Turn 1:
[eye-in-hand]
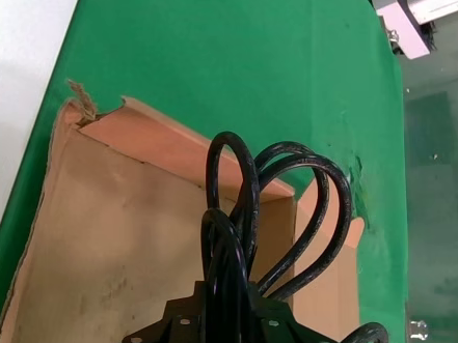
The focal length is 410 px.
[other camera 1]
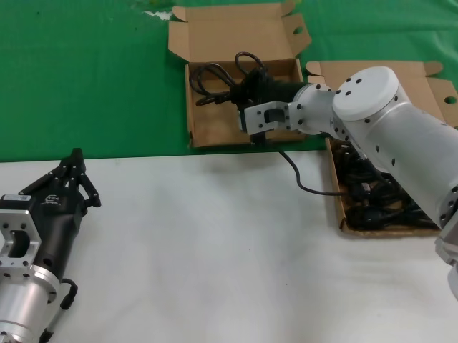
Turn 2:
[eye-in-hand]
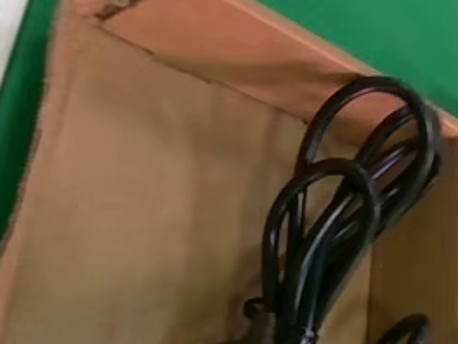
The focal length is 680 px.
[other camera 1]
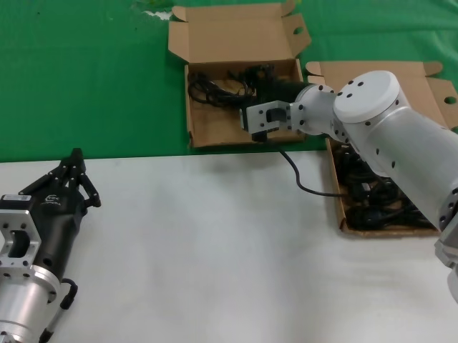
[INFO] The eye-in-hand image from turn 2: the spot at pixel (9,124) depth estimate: 0.236 meters
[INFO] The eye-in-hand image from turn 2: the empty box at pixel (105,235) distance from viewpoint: 0.249 meters
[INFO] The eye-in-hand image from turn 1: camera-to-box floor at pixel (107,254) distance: 0.251 meters
